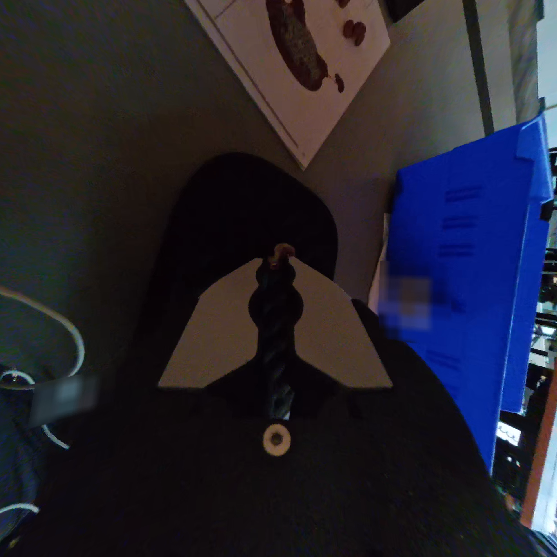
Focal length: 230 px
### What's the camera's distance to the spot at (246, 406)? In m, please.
Approximately 0.151m.

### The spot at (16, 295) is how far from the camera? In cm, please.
Estimated at 9.3cm.

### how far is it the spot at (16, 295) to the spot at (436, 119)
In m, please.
Somewhere around 0.424m.

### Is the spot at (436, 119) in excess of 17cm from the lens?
yep

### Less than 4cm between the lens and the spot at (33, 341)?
nope

